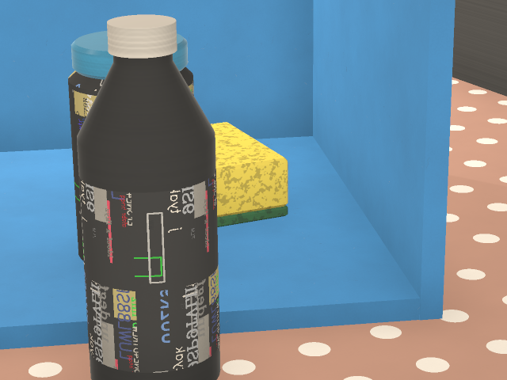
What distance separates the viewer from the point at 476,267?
720 millimetres

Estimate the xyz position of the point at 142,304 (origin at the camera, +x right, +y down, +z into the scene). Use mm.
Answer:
(-49, 51, 558)

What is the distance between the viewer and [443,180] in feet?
2.071

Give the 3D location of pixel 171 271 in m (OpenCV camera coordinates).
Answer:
(-0.036, 0.036, 0.555)

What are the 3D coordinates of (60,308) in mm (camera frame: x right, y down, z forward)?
(-98, 60, 644)

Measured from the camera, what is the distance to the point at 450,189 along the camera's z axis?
33.52 inches

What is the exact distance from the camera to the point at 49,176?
0.849m

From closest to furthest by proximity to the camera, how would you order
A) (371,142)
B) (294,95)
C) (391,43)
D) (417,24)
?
(417,24), (391,43), (371,142), (294,95)

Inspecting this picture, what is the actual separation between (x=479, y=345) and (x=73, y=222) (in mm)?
266

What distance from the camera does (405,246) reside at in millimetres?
674

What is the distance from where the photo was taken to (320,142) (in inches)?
35.59

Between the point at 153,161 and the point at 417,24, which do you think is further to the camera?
the point at 417,24

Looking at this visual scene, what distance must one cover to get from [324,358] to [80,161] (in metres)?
0.156

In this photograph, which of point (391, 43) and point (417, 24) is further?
point (391, 43)

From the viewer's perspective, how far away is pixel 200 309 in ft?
1.870

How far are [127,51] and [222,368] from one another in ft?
0.537

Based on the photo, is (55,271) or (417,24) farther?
(55,271)

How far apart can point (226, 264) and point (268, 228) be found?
0.060m

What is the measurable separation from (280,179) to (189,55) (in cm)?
17.7

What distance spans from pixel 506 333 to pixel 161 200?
8.02 inches

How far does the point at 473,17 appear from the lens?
3.635 feet

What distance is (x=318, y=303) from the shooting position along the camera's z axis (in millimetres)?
646

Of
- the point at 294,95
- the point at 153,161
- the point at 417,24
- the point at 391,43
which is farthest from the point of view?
the point at 294,95
